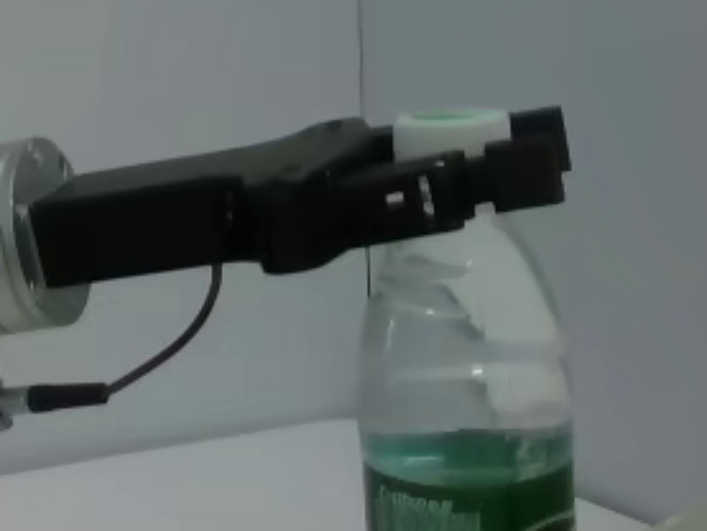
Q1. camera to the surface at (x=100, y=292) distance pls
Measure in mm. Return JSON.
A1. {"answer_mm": 902}

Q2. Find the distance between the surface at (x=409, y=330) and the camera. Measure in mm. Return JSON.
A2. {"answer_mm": 433}

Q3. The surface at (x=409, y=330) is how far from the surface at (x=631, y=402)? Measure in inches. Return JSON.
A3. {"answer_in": 14.4}

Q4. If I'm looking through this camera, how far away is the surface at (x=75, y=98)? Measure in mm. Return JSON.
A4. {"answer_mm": 876}

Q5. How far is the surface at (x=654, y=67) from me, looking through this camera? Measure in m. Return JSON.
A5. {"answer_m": 0.729}

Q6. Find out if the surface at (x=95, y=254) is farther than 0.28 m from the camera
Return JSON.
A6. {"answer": true}

